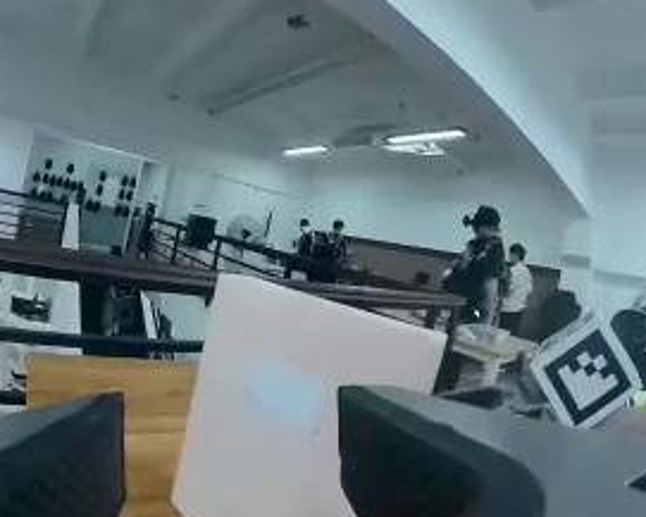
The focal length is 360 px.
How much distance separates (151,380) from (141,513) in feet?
1.283

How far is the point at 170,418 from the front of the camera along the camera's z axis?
0.602 m

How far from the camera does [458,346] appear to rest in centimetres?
213.4

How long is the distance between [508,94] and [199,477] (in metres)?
2.543

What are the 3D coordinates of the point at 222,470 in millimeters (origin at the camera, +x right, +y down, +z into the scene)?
(-99, 239, 365)

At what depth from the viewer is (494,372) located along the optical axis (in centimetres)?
199.5

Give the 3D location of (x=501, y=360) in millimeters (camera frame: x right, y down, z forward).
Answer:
(1001, 569, 1996)

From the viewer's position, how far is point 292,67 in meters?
4.506

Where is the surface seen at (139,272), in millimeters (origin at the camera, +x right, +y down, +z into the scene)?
(-468, 45, 848)

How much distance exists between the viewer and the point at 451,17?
1.609m

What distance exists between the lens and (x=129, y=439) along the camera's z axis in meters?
0.496

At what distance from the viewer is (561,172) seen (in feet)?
10.212

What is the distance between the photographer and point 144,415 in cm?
57.6

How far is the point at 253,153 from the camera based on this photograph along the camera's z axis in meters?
6.089
